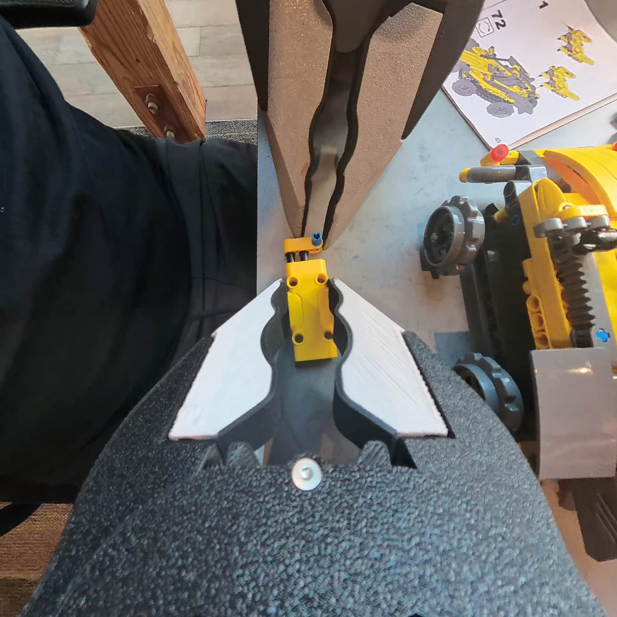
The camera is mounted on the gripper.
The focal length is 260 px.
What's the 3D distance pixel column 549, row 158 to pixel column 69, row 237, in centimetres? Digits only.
27.8
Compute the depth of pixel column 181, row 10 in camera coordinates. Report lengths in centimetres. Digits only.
111.5
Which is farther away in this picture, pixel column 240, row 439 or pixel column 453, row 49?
pixel column 453, row 49
